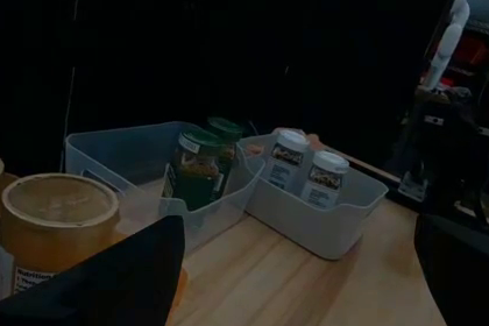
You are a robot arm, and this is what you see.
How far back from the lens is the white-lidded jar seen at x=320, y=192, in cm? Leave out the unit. 45.5
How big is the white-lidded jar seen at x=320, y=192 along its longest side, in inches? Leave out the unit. 2.7
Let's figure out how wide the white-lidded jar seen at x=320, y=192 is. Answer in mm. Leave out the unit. 42
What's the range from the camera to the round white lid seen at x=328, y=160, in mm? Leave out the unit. 450
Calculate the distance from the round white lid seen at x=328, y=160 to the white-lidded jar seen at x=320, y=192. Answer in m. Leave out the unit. 0.040
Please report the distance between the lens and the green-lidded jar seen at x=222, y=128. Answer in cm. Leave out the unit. 41.2
